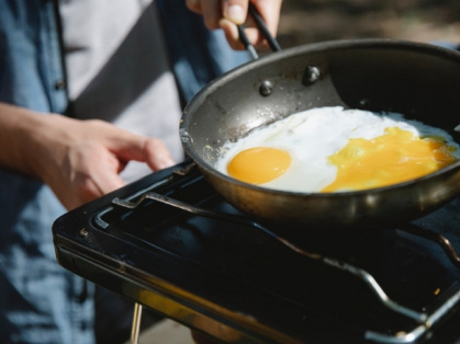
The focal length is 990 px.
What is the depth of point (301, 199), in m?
0.52
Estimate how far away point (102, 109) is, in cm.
87.7
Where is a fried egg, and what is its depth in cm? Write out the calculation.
Pixel: (338, 150)
Edges: (220, 157), (459, 146)
Size in pixels = √((459 − 220)² + (157 − 146)²) = 239 px
Real size ≈ 15.2 cm
Distance = focal length × real size ÷ size in pixels = 990 × 15.2 ÷ 239 = 63.0 cm
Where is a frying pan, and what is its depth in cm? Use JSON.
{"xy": [361, 89], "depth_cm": 68.9}
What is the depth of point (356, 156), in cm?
61.8
